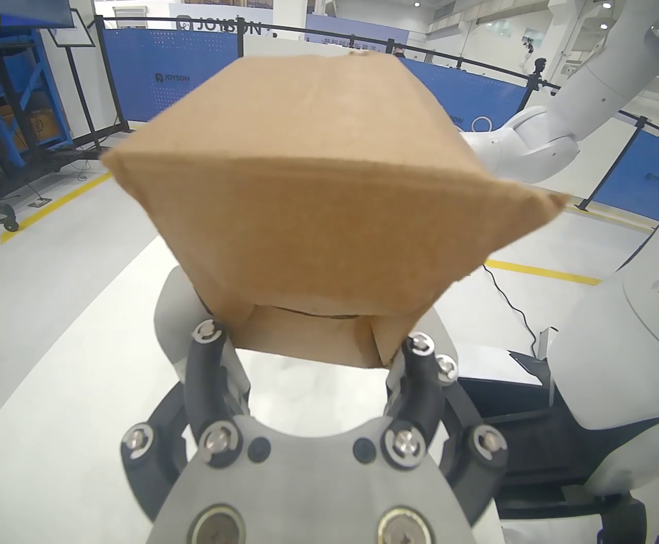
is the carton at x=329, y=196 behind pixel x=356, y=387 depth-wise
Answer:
No.
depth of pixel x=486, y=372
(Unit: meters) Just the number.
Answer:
0.677
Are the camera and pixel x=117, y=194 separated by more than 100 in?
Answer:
No.
